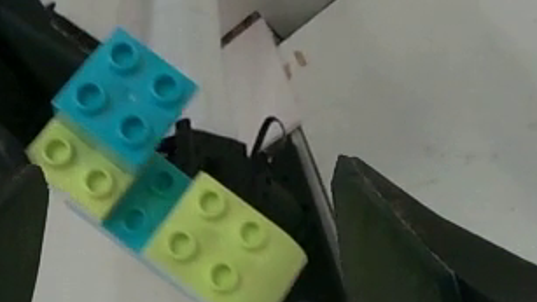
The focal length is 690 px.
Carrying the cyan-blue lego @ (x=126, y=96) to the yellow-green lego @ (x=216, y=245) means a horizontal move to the right in the frame.
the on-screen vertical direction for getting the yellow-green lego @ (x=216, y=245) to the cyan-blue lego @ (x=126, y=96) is up
